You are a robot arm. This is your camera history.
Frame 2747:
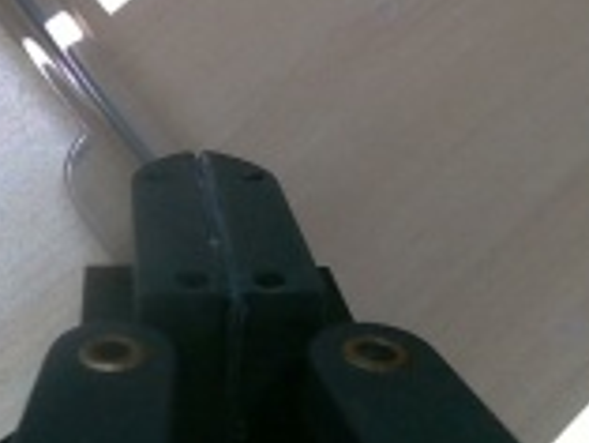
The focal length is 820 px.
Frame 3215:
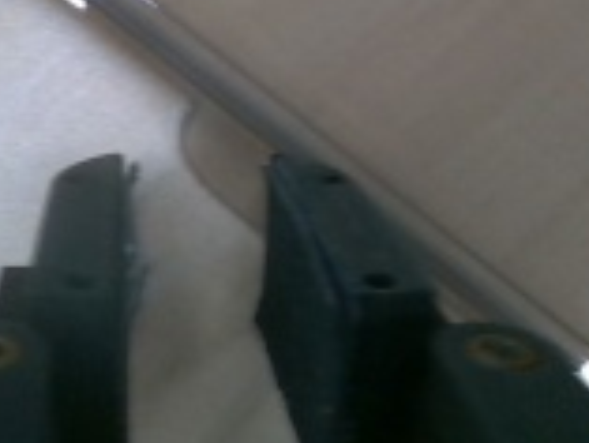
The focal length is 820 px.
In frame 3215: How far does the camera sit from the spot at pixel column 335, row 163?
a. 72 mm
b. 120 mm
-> b
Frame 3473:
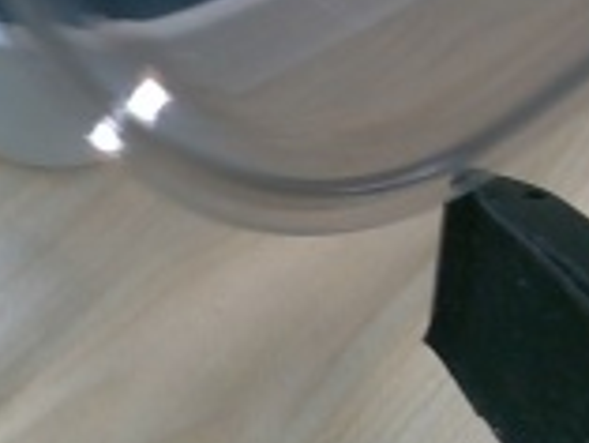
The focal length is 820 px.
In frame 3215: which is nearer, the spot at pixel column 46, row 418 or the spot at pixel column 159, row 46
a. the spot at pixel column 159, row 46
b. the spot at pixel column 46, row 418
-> b
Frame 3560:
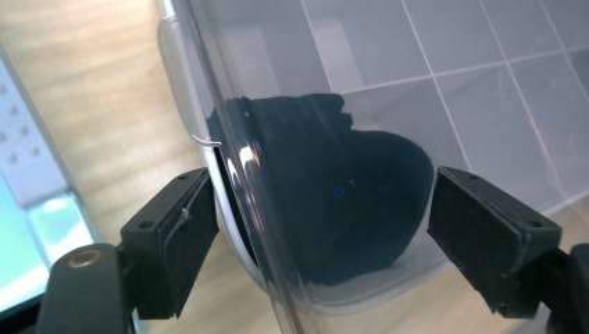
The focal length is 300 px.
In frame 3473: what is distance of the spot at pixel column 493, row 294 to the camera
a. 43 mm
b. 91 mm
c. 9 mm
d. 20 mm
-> b
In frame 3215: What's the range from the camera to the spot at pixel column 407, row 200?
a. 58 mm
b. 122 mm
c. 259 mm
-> b
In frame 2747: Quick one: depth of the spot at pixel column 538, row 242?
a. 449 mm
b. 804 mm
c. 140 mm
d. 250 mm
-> c
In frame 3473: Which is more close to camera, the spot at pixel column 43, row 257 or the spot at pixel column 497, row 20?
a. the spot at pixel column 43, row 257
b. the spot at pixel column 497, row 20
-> a
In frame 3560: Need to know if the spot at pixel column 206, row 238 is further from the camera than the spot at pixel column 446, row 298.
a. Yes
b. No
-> b
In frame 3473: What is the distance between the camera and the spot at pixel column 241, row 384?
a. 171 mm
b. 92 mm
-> a
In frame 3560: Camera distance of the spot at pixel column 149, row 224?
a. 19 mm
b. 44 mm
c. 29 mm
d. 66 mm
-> d
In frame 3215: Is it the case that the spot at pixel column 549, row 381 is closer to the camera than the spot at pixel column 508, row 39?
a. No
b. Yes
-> b
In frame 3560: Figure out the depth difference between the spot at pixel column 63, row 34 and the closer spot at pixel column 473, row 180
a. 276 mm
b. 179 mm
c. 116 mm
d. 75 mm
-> d
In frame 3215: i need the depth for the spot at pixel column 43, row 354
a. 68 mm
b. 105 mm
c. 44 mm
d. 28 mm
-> a
